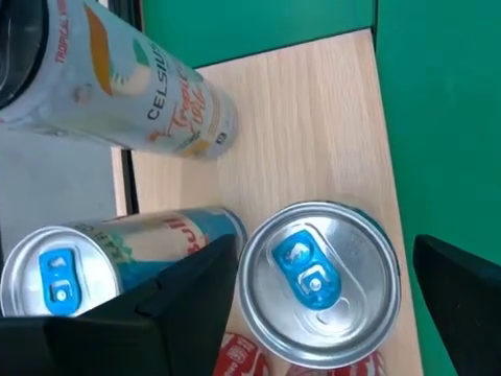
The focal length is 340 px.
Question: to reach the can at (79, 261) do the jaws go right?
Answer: Nope

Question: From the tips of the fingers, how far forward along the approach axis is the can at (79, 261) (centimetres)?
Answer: ~1 centimetre

